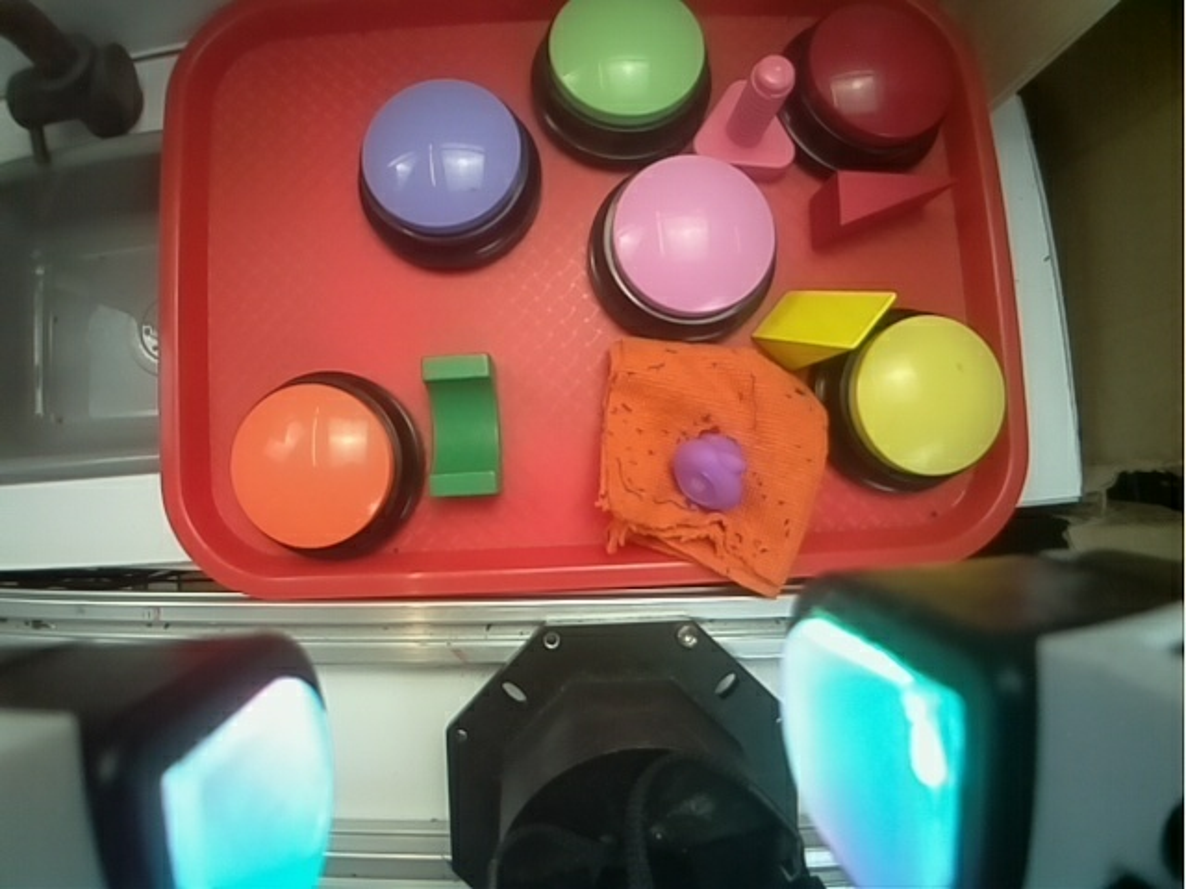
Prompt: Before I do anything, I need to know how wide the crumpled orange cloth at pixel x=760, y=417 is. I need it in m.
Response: 0.100

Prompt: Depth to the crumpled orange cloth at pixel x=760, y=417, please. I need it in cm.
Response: 26.6

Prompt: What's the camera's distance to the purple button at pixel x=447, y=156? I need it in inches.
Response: 10.3

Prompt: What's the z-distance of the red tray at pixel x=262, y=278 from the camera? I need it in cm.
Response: 29.1

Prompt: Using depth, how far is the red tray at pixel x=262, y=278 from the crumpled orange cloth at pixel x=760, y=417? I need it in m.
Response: 0.244

